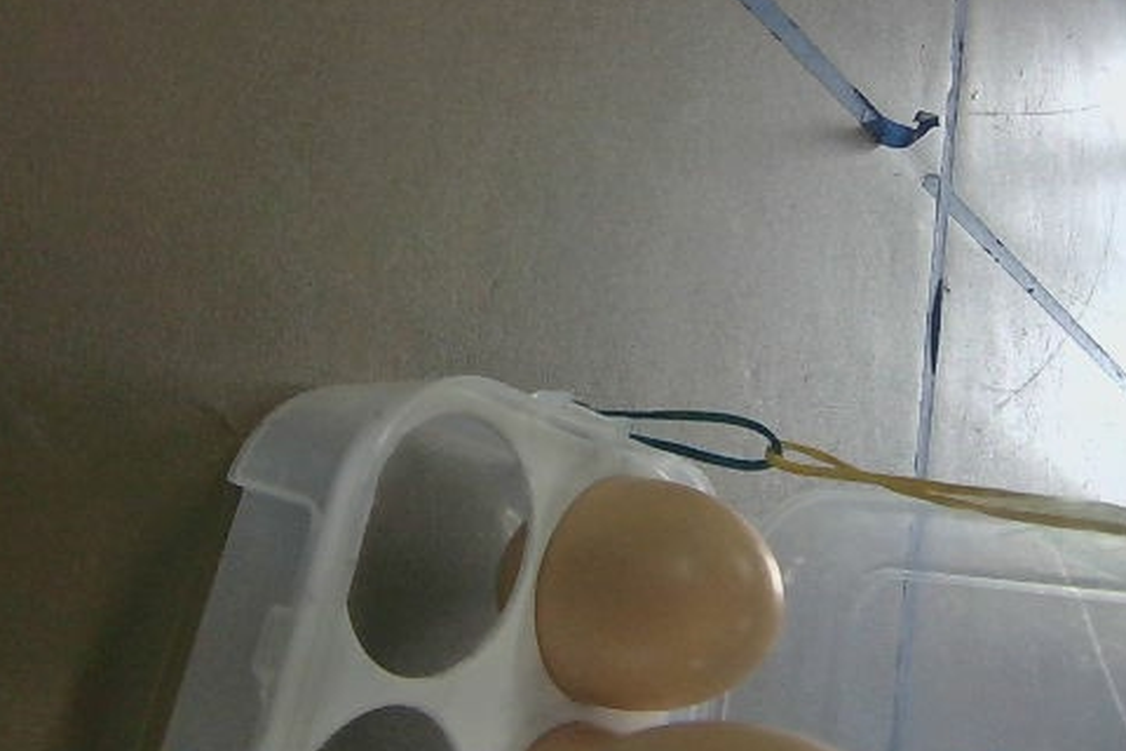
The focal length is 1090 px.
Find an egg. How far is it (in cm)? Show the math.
Location: (658, 587)
Opposite edges: (536, 593), (782, 593)
Size in pixels = 782 − 536 = 246 px
Real size ≈ 4.6 cm
Depth = focal length × real size ÷ size in pixels = 1090 × 4.6 ÷ 246 = 20.4 cm
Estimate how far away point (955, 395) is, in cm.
45.4
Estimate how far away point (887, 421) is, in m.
0.40
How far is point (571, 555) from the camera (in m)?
0.20
